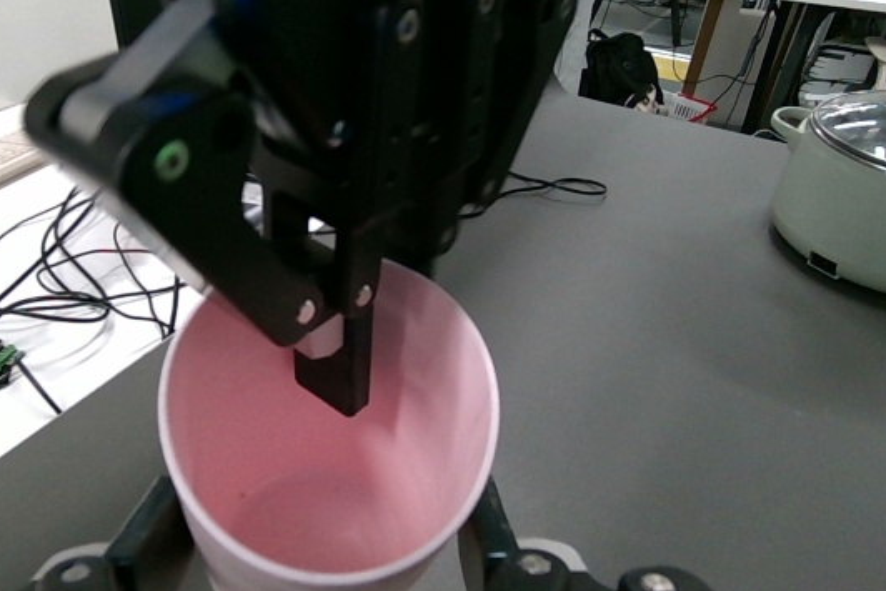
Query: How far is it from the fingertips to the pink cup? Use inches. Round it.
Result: 1 inch
